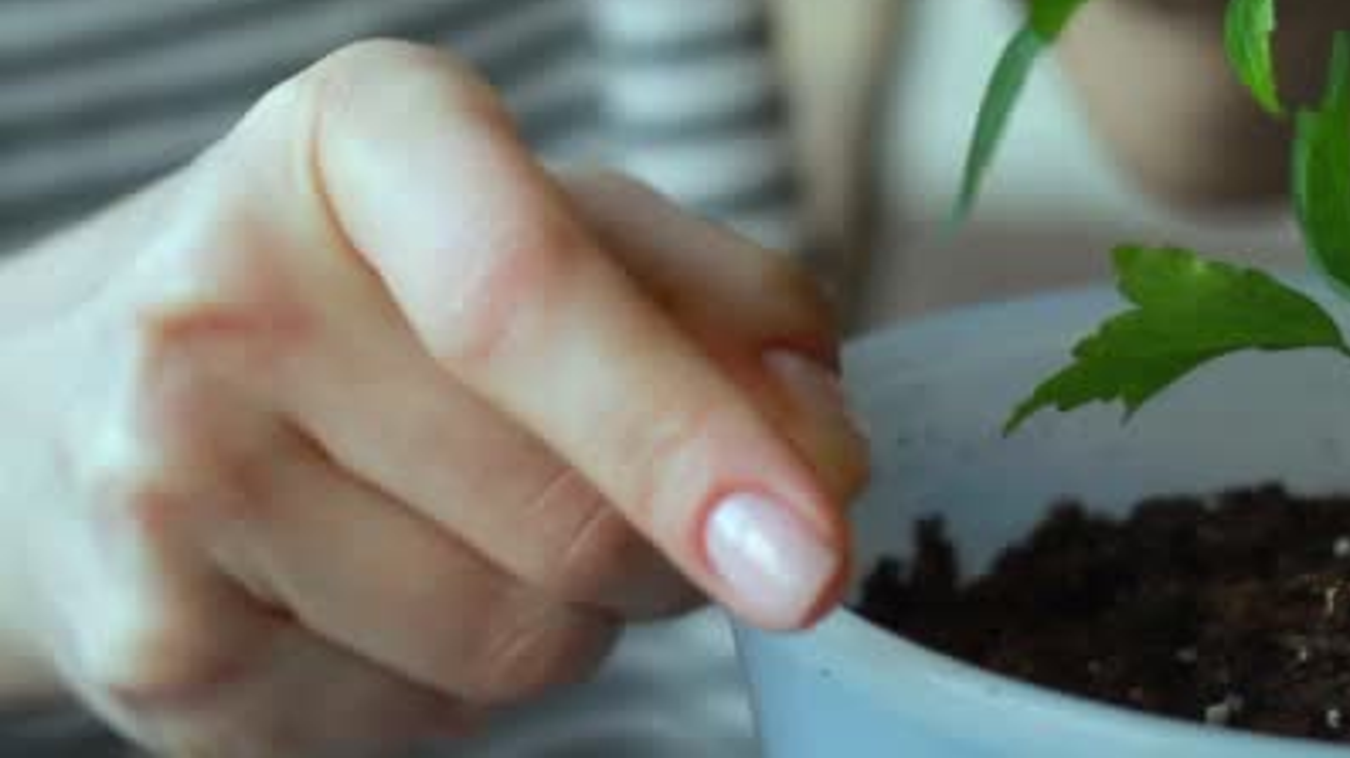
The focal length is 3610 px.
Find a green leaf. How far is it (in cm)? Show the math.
Location: (1178, 328)
Opposite edges: (1008, 423), (1297, 290)
Size in the image = √((1297 − 1008)² + (423 − 290)²) = 318 px
Actual size ≈ 3.9 cm
Distance from the camera = focal length × actual size ÷ size in the image = 3610 × 3.9 ÷ 318 = 44.3 cm
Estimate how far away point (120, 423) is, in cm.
51.0
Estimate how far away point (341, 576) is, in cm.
51.4
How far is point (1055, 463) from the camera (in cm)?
53.1
